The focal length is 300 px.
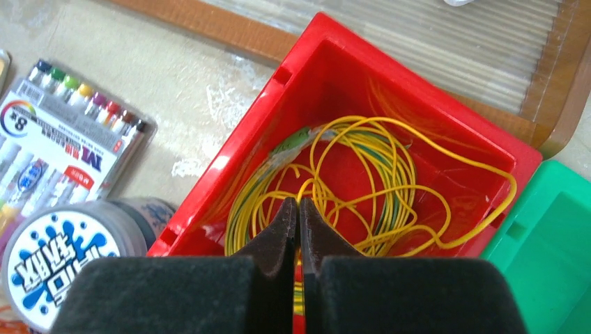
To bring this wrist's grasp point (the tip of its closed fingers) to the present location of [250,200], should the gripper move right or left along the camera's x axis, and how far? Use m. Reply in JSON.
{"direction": "left", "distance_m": 0.029}

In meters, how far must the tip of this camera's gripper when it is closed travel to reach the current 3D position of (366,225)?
0.070

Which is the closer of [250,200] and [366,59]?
[366,59]

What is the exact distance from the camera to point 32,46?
8.86 inches

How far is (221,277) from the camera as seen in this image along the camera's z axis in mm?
33

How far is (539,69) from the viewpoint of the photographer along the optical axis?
7.86 inches

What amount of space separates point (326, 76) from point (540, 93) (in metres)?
0.142

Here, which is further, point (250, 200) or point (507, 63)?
point (507, 63)

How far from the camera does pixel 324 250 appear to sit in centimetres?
8.2

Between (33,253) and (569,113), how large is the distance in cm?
29.0

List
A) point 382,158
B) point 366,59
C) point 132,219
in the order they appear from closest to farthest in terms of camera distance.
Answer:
point 366,59 → point 132,219 → point 382,158

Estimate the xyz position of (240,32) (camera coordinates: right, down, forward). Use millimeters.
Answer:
(-39, -89, 193)

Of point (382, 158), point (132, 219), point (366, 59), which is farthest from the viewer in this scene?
point (382, 158)

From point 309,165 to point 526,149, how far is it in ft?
0.379

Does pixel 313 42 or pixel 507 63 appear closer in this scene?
pixel 313 42

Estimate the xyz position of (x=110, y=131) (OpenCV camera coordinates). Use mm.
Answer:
(-130, -28, 204)

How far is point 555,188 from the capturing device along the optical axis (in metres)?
0.126

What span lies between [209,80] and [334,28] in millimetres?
116

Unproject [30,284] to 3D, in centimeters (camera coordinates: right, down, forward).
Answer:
(-13.3, 5.5, 14.7)

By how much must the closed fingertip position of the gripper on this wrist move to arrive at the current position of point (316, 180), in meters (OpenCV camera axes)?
(0.011, -0.010, 0.046)

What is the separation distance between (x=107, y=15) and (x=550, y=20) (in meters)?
0.316

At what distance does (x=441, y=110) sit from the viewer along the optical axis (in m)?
0.133

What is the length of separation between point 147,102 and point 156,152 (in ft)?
0.121

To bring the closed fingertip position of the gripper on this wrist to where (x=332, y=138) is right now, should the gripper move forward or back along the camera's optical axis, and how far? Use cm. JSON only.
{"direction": "forward", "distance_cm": 3.9}

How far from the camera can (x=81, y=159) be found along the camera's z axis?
0.672 feet

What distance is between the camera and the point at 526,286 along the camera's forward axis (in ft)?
0.653

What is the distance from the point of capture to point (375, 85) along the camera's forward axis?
0.481 ft
